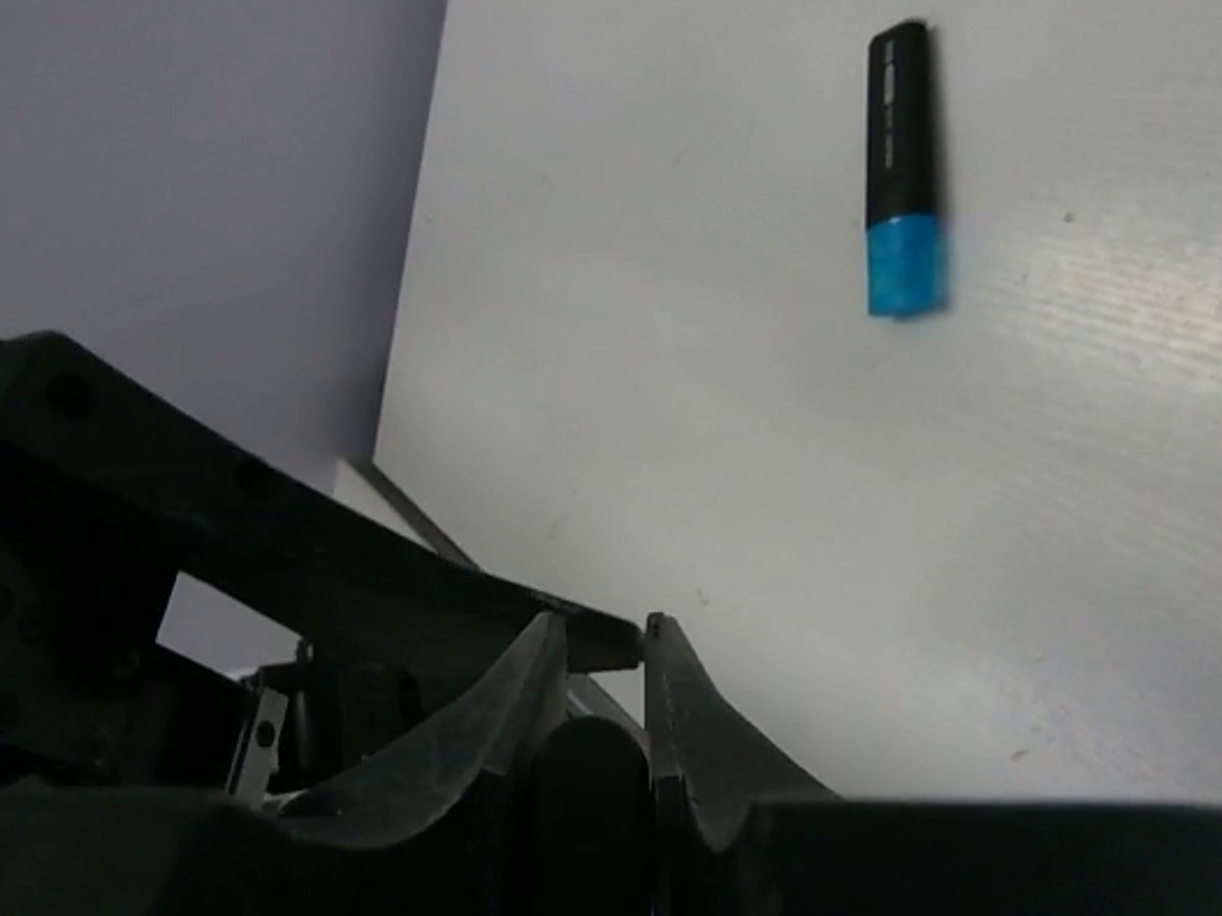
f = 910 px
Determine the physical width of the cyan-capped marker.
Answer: 2.5 cm
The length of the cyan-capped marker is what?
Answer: 10.5 cm
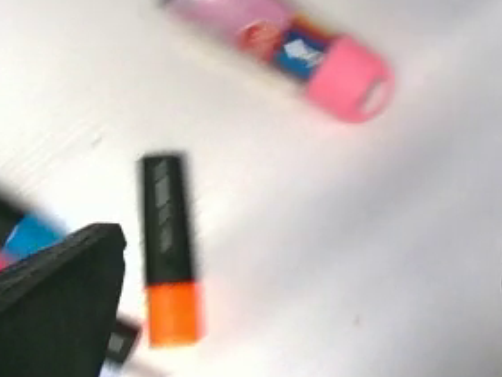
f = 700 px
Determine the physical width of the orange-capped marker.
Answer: 2.5 cm
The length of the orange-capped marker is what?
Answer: 10.4 cm
